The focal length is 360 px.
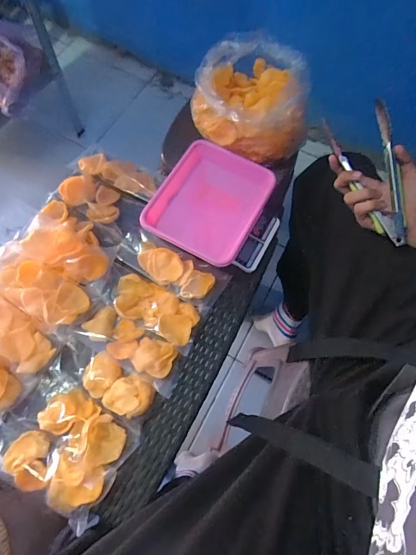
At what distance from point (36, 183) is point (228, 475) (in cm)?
128.6

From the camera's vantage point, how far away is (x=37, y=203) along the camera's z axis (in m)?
1.40

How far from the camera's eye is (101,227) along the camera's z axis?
2.168ft

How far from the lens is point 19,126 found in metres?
1.19

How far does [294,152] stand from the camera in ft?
2.37

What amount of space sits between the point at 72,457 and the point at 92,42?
5.452 ft

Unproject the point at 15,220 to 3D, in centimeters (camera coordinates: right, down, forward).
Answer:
(-76.7, -22.8, 139.3)

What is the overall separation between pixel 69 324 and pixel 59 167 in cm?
102.8

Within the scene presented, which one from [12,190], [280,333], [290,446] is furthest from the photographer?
[12,190]

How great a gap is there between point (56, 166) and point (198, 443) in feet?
3.69

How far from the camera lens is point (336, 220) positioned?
0.71 m

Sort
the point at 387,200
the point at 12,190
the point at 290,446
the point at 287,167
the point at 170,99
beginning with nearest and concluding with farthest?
the point at 290,446 < the point at 387,200 < the point at 287,167 < the point at 12,190 < the point at 170,99

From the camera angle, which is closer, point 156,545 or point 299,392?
point 156,545

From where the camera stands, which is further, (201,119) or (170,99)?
(170,99)

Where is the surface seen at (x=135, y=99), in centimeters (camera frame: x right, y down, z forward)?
(-31.1, -76.1, 148.7)

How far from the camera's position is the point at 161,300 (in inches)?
24.57

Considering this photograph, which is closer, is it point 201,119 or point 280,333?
point 201,119

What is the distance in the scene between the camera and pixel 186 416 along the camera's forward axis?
0.58 m

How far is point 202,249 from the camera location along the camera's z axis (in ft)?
1.97

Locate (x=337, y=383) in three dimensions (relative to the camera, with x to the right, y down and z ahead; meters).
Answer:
(0.179, 0.146, 0.508)

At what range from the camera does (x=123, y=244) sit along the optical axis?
25.14 inches

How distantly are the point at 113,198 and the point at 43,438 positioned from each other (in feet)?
1.43

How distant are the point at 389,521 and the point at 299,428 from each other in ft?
0.64
